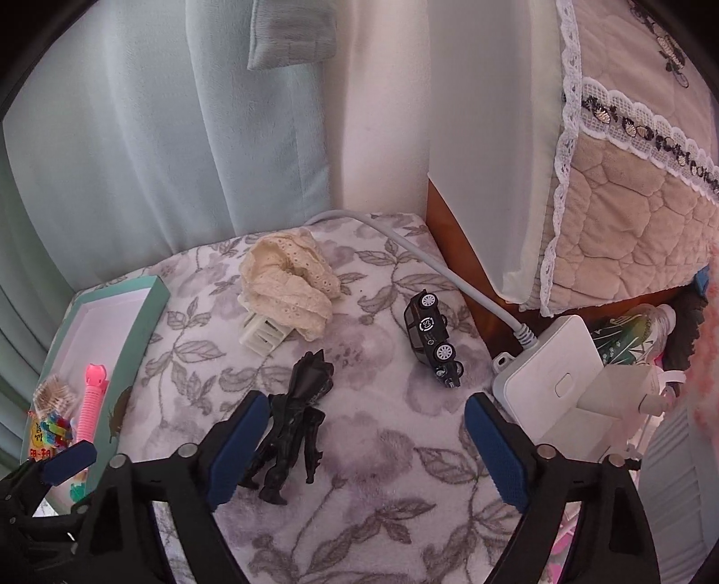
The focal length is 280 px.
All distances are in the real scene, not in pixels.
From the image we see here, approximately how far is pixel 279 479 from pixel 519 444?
129 millimetres

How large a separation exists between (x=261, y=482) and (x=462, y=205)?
256 mm

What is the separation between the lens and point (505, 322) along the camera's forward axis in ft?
0.585

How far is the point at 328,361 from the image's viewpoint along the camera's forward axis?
0.662 ft

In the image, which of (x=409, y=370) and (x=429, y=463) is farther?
(x=409, y=370)

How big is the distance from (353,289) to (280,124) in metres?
0.183

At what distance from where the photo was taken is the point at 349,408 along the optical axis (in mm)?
177

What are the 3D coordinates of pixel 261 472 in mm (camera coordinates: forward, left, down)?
(149, 67, 101)

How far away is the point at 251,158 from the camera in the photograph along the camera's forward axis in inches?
9.27

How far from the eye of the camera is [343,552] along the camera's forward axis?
0.380ft

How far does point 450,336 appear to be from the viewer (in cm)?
20.6

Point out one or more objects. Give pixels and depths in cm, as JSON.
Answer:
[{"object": "teal box", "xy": [154, 301], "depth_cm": 23.7}]

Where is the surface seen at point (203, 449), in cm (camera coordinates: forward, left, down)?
(6.6, 4.8, 4.0)

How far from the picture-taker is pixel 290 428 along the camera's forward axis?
0.154m

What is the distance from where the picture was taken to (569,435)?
131mm

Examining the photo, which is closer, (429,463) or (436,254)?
(429,463)

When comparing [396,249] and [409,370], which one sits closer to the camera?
[409,370]
